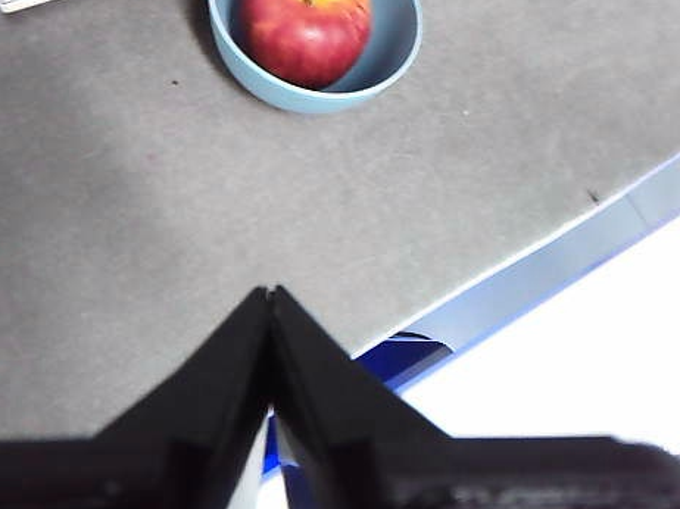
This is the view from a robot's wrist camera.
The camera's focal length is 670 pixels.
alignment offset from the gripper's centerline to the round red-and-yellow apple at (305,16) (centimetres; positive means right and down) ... [+1.7, -2.7]
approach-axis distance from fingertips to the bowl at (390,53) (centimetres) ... 27.0
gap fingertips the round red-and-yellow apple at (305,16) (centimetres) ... 24.0
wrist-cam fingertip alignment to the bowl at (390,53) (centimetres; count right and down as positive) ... [+6.7, -0.3]
